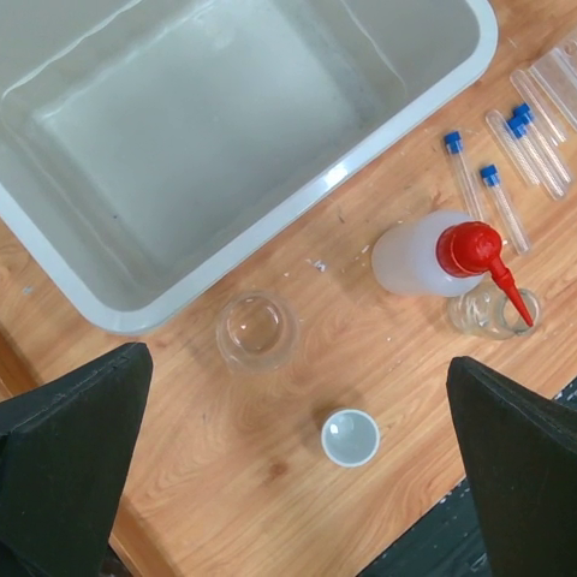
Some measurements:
Someone named the side of the test tube seen at (x=489, y=173) that the tiny white cup seen at (x=351, y=438) is on and got it right. Which side did they name, left or right?
Left
If the test tube seen at (x=489, y=173) started tipping sideways toward the tiny white cup seen at (x=351, y=438), which side of the test tube seen at (x=489, y=173), left or right as the camera sees it, would need a brace?
Left
Where should a text box go to avoid covering the red nozzle seen at (x=468, y=249), left or right?
Left
Would a camera move just long enough to touch the red nozzle seen at (x=468, y=249) be too short to touch the test tube seen at (x=489, y=173)?
Yes
If the robot collected items in top-down order as shown in the photo, which of the tiny white cup seen at (x=351, y=438) or the squeeze bottle seen at (x=436, y=253) would be collected earlier?
The squeeze bottle
Was the camera aimed too far right to have the squeeze bottle seen at (x=436, y=253) centred?
No
